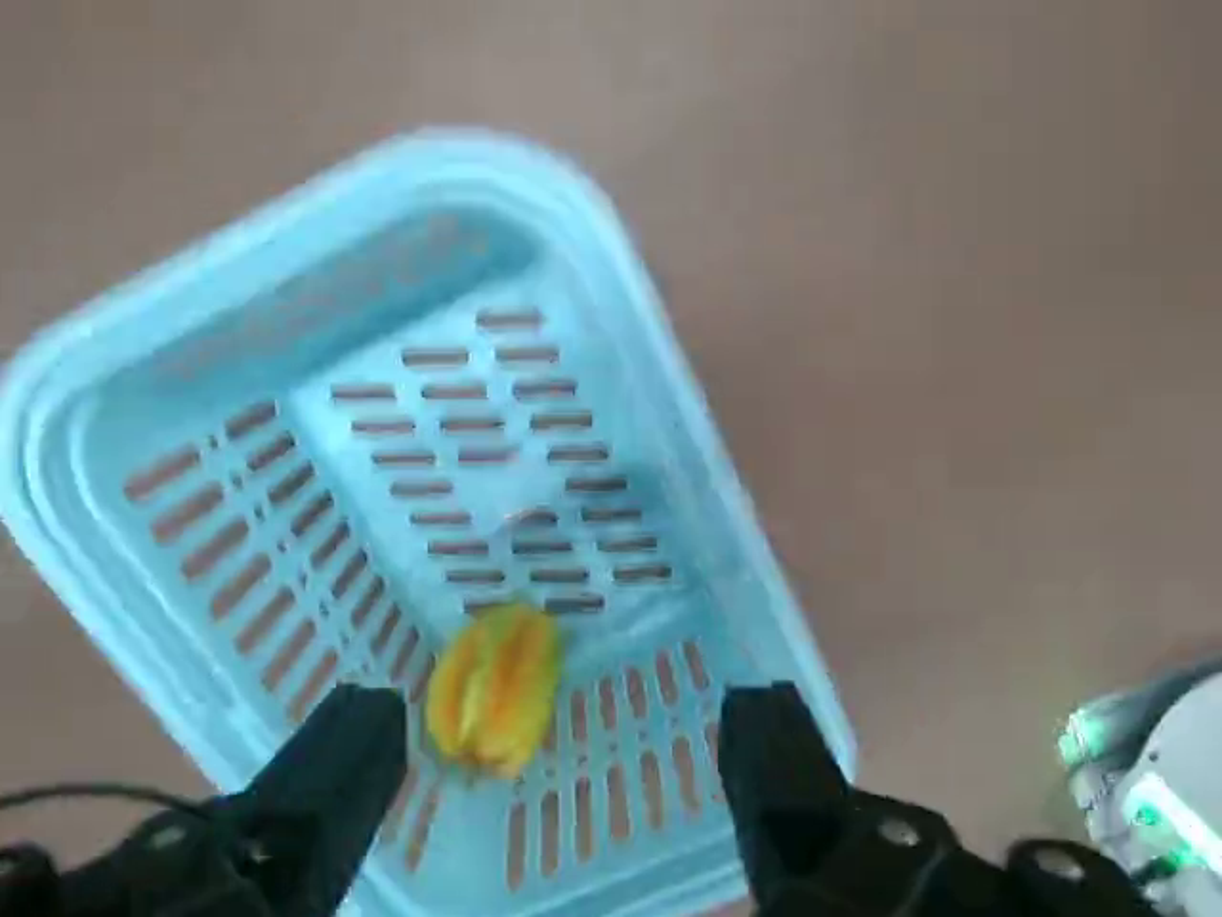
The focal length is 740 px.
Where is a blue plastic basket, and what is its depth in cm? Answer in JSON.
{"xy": [459, 153], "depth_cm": 21.9}
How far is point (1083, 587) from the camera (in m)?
0.486
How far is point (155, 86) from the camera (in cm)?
36.8
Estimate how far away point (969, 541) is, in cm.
47.1
